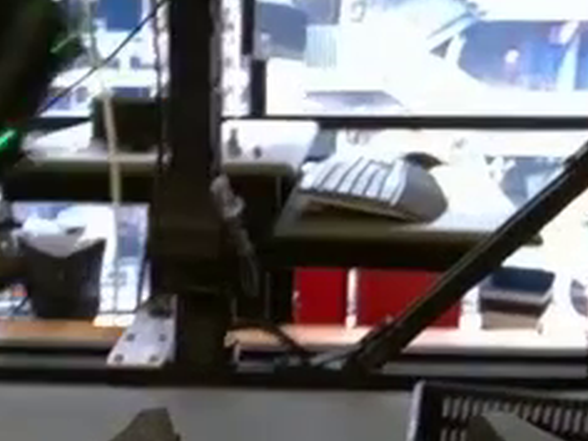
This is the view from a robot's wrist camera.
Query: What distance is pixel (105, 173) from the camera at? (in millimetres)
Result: 1089 mm.
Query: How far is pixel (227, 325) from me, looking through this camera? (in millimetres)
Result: 706 mm.
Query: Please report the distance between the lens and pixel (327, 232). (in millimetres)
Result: 1070 mm.
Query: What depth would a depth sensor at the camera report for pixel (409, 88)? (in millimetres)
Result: 3369 mm.
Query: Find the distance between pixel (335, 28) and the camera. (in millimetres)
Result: 3309 mm.
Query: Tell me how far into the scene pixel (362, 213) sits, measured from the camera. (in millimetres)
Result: 1129 mm.
